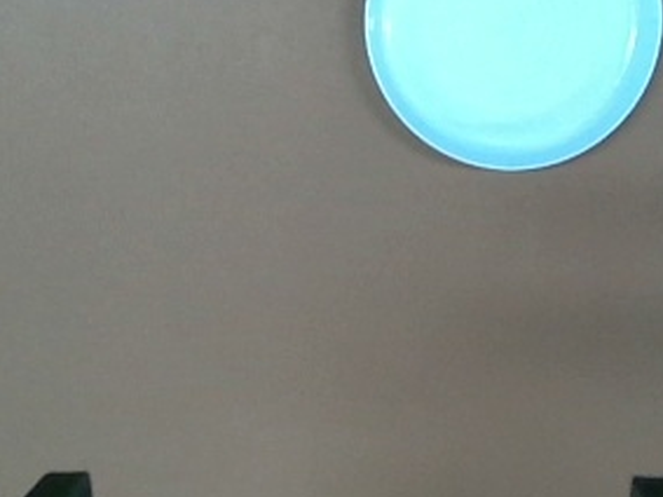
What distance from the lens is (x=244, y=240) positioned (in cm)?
61.4

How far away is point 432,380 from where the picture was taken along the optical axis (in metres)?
0.62

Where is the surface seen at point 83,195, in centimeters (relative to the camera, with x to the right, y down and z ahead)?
(-16.2, -3.6, 61.7)

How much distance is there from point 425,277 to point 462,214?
1.95 inches

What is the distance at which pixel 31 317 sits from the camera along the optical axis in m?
0.64

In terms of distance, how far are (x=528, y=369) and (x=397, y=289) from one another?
0.345 ft

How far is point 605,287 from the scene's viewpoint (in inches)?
23.62

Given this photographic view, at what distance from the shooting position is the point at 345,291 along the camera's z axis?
2.018 ft

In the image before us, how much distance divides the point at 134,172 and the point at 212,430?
0.603 ft

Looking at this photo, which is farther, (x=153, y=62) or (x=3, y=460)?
(x=3, y=460)

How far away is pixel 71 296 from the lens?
2.073ft

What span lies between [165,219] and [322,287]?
113 mm

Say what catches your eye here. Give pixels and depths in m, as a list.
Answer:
- blue plate (514, 19): 0.561 m

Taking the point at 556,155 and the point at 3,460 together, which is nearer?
the point at 556,155

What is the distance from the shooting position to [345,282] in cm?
61.4

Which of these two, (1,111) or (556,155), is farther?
(1,111)

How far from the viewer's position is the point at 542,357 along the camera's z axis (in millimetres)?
613

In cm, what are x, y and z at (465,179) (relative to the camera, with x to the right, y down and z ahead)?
(8.9, -4.6, 59.3)
